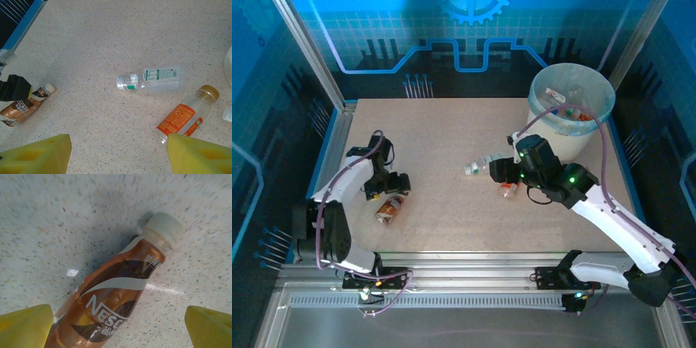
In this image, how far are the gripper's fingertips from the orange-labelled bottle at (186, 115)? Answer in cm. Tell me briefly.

Distance is 23.1 centimeters.

